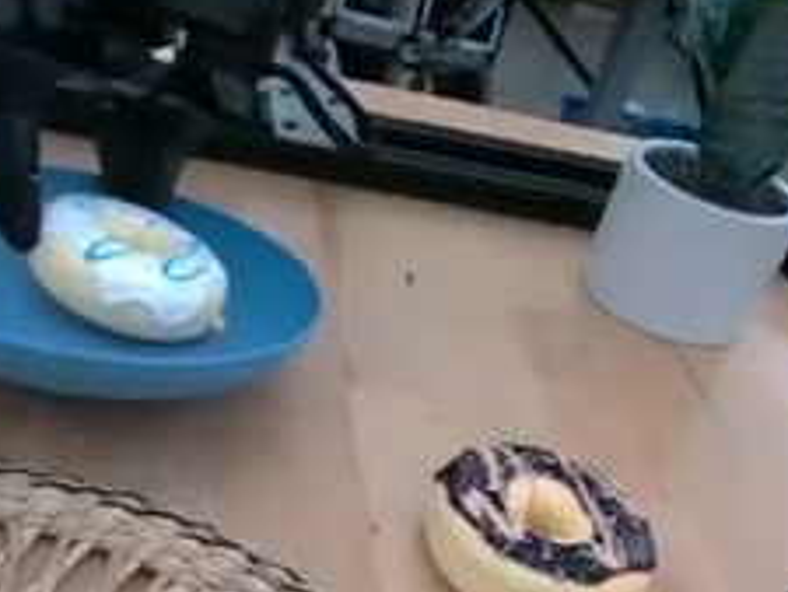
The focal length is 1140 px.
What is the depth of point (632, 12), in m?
2.514
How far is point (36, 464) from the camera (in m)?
0.395
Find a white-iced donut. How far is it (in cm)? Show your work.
Pixel: (127, 267)
Edges: (41, 243), (225, 299)
Apparent size = sqrt((225 - 41)^2 + (299 - 243)^2) = 192 px
Real size: about 7.3 cm
Depth = focal length * real size / apparent size = 1140 * 7.3 / 192 = 43.3 cm
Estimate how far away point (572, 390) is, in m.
0.520
